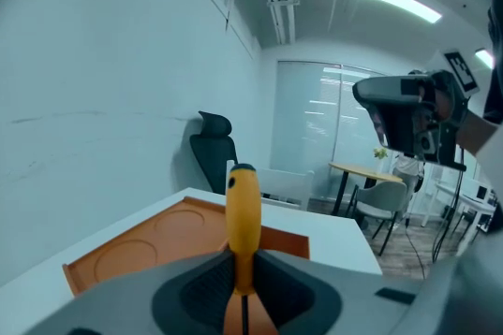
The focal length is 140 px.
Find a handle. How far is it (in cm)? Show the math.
Location: (244, 209)
Opposite edges: (226, 229), (260, 229)
Span in the image = 260 − 226 = 34 px
Actual span ≈ 2.6 cm
Depth = focal length × actual span / span in the image = 140 × 2.6 / 34 = 10.7 cm
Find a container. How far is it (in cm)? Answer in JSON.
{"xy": [148, 246], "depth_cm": 15.5}
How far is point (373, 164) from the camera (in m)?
1.908
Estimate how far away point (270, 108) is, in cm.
224.0
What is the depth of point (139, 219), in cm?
30.9
